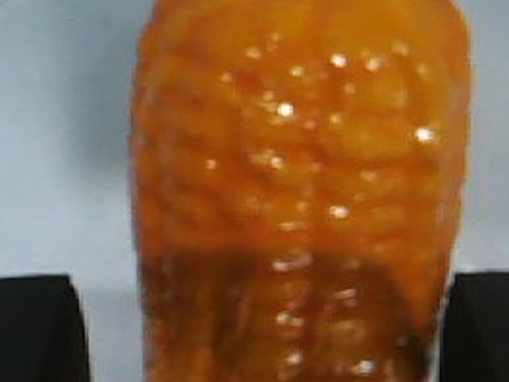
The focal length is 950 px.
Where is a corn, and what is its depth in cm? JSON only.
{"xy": [299, 103], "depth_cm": 10.4}
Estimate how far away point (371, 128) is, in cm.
10.5
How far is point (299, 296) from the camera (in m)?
0.11
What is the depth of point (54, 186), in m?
0.16
